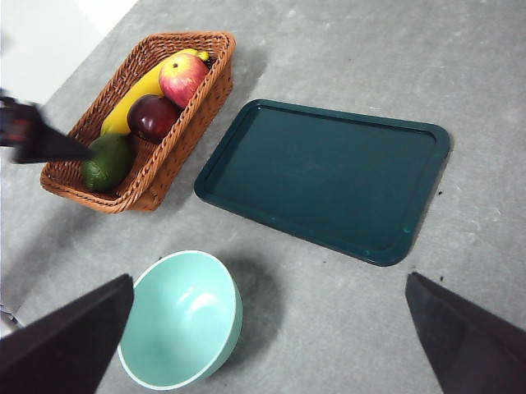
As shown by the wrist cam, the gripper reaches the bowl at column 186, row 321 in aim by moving down.
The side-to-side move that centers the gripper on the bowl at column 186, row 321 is 86 millimeters to the left.
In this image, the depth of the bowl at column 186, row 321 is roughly 380 millimeters.
